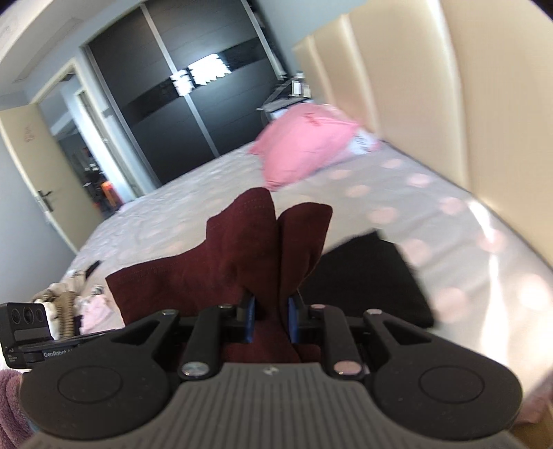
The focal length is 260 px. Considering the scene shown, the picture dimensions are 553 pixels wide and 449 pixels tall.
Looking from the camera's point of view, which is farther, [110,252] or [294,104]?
[294,104]

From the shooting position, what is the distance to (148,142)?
2.369 m

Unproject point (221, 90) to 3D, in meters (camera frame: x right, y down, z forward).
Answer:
(-0.515, -1.366, 2.185)

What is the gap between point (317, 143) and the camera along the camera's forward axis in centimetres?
86.2

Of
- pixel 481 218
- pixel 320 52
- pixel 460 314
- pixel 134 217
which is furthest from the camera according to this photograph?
pixel 134 217

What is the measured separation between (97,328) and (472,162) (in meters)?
1.155

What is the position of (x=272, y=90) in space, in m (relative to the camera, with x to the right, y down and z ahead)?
(-0.022, -1.371, 2.224)

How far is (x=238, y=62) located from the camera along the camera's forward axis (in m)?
2.045

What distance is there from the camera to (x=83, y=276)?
1019 millimetres

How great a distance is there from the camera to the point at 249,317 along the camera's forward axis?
0.096 metres

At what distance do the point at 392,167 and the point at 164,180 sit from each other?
8.145 feet

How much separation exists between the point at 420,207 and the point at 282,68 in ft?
7.203

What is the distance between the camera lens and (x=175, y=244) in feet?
2.985

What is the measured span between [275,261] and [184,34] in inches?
104.73

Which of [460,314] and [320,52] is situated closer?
[460,314]

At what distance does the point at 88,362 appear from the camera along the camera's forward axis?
4.8 centimetres

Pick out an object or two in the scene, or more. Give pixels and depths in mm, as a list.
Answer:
- black folded cloth (366, 279): 365 mm
- bed (397, 193): 630 mm

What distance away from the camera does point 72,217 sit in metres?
2.102
